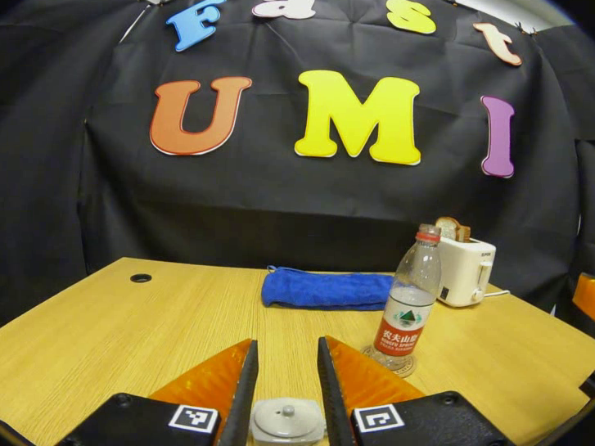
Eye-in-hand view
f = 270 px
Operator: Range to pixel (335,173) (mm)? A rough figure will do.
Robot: 672 millimeters
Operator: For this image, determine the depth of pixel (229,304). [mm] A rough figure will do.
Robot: 480 millimeters
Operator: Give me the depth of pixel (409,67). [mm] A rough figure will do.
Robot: 628 millimeters
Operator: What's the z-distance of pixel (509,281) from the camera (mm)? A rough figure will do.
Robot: 604 millimeters
